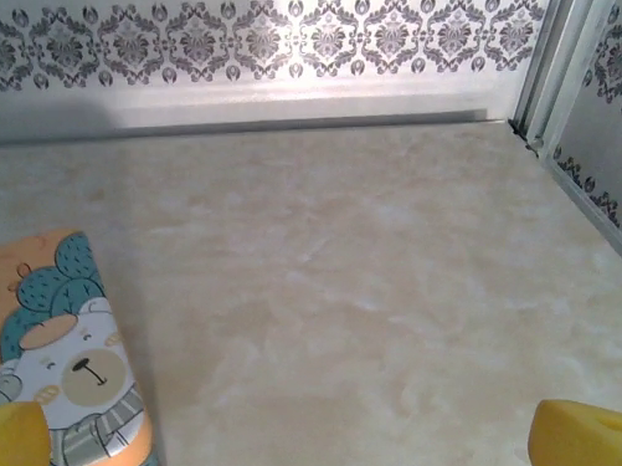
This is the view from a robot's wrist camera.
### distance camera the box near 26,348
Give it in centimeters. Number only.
18.1

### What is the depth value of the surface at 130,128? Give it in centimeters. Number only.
47.9

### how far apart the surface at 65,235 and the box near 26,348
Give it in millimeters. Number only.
68

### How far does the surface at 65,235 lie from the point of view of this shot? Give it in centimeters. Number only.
23.2

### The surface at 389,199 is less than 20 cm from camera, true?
Nope.

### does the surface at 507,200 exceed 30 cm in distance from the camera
Yep.

